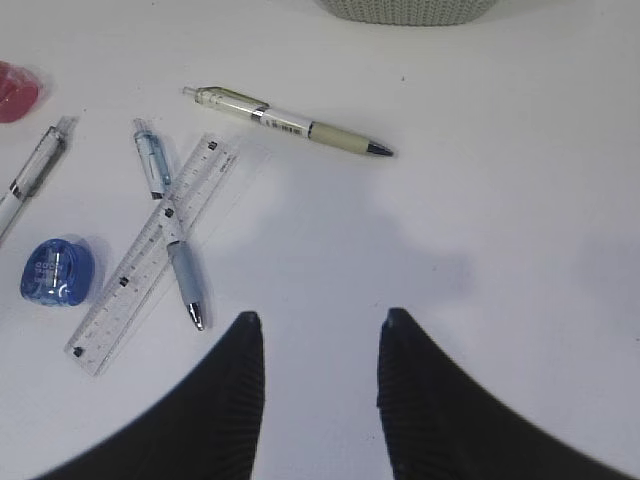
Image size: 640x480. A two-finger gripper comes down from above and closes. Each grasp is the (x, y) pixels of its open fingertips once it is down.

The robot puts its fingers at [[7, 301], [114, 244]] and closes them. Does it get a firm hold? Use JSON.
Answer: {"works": true}

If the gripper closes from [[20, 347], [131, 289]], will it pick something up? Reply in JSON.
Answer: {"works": false, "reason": "slips"}

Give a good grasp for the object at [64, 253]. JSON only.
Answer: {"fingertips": [[8, 284], [118, 262]]}

